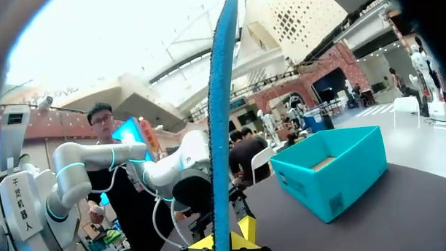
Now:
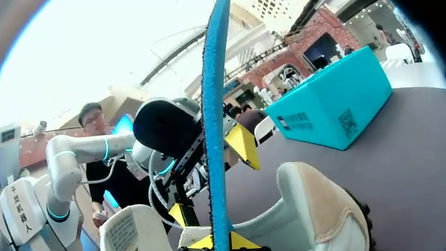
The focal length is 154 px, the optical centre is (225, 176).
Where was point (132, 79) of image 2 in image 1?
[143, 75]
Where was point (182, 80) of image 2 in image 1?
[190, 87]
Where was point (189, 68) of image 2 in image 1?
[199, 77]
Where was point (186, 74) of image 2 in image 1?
[195, 83]
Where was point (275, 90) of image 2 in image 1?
[277, 115]
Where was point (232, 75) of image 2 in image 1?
[239, 93]
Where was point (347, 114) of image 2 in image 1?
[337, 197]
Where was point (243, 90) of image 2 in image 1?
[247, 110]
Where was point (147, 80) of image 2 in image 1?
[156, 79]
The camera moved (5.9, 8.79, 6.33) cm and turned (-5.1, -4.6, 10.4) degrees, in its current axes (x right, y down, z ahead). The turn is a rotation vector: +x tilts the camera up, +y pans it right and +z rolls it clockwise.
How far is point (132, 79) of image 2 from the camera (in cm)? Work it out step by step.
In image 1: (143, 75)
Lens distortion: too large to triangulate
Estimated depth ≈ 485.2 cm
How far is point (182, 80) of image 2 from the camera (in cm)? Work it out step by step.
In image 1: (190, 87)
Lens distortion: too large to triangulate
Estimated depth ≈ 634.1 cm
